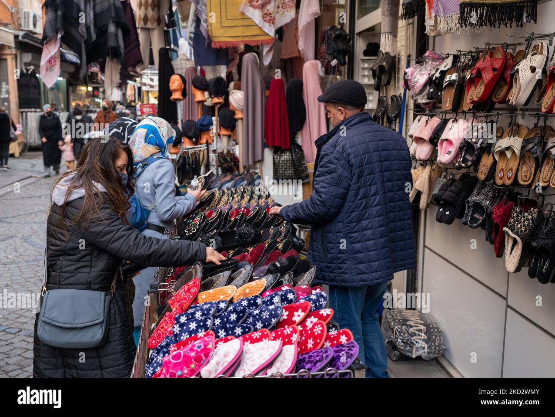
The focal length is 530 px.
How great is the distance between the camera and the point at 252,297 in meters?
2.14

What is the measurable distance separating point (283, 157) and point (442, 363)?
3012 millimetres

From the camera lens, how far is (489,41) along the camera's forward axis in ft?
11.4

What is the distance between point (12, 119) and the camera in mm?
20736

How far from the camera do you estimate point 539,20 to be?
2.98 meters

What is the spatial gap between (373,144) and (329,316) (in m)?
1.24

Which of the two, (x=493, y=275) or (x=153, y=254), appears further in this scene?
(x=493, y=275)

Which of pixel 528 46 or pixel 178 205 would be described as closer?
pixel 528 46

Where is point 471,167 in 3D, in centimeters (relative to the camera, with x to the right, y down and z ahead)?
(136, -29, 369)

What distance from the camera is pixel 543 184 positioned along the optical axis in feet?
8.72

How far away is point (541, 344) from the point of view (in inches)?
119

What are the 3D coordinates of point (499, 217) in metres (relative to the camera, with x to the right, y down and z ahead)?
(1.29, 0.05, 3.05)

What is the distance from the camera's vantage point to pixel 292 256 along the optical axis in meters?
2.74

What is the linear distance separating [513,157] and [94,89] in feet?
87.3

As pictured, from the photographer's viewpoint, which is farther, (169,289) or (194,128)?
(194,128)

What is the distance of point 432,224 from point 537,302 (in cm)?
149

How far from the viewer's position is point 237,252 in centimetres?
298

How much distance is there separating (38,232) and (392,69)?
20.6ft

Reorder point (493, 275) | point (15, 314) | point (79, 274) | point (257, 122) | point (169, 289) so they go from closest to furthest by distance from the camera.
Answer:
point (79, 274) < point (169, 289) < point (493, 275) < point (15, 314) < point (257, 122)

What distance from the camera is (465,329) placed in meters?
3.93

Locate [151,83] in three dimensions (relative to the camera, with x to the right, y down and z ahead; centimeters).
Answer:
(-604, -599, 2514)

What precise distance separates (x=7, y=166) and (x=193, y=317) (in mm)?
15975

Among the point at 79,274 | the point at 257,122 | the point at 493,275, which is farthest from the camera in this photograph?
the point at 257,122
